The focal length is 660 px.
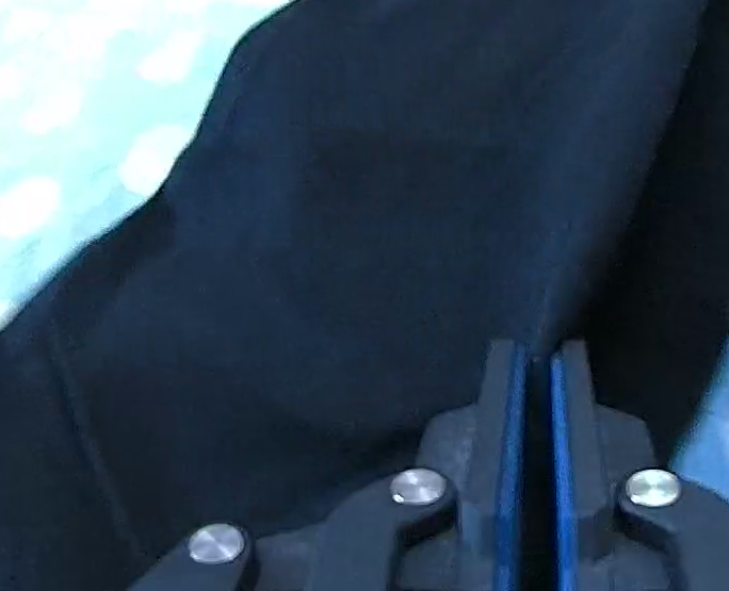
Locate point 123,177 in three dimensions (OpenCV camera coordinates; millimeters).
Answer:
(-93, -41, 234)

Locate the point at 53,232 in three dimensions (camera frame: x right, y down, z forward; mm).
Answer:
(-117, -18, 224)

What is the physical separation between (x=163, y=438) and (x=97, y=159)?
13.2 cm

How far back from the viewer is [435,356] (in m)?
0.147

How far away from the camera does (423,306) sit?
15.3 cm

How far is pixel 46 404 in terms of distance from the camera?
6.70 inches

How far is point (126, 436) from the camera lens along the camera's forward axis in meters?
0.162

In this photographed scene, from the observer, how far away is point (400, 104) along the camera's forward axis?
0.170 metres

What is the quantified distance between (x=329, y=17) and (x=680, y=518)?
0.171 metres

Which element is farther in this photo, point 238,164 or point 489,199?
point 238,164

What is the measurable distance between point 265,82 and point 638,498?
0.520 feet

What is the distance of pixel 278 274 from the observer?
0.169 m

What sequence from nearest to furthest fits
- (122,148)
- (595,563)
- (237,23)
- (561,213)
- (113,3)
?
(595,563) → (561,213) → (122,148) → (237,23) → (113,3)

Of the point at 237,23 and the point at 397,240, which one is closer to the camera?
the point at 397,240

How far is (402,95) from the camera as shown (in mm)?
171

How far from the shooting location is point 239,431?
0.156m

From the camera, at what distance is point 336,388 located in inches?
6.03

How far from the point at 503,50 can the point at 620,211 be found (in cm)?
6.2

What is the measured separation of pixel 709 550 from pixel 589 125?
0.109 metres

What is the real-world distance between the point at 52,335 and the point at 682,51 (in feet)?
0.649

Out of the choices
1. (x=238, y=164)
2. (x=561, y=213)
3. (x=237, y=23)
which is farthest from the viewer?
(x=237, y=23)

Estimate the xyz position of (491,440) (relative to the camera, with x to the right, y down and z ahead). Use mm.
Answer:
(18, 21, 92)

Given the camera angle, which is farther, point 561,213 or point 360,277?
point 360,277
